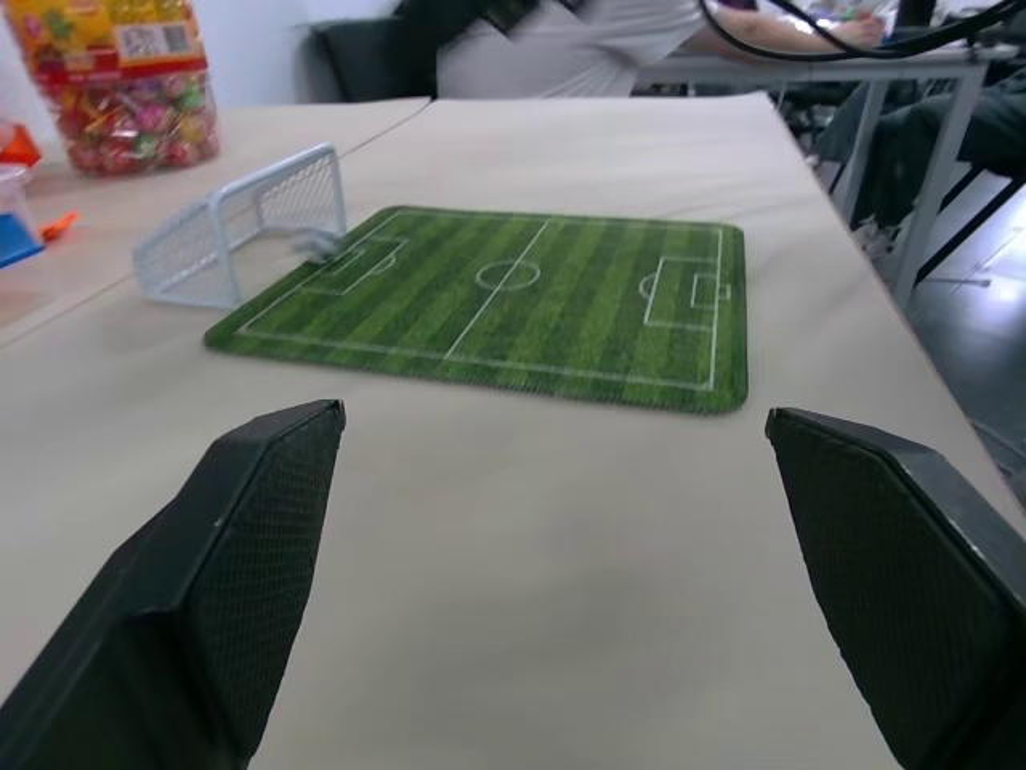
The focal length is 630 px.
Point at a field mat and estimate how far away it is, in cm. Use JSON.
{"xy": [513, 307], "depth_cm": 28.8}
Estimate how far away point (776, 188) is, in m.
0.414
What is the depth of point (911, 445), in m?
0.077
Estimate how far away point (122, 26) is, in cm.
47.8
